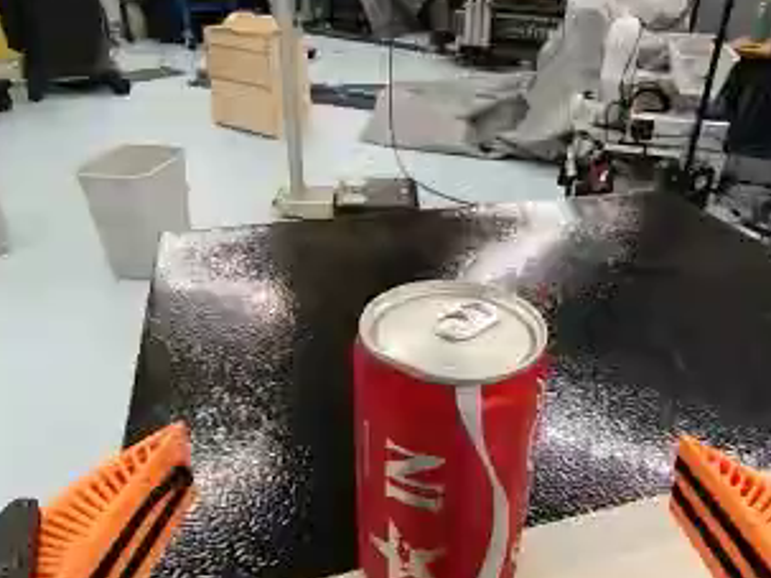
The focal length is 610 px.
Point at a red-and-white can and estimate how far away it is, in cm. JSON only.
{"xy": [451, 365], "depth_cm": 15.9}
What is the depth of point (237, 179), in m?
2.994
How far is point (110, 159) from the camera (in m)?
1.998
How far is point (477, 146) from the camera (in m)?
3.426
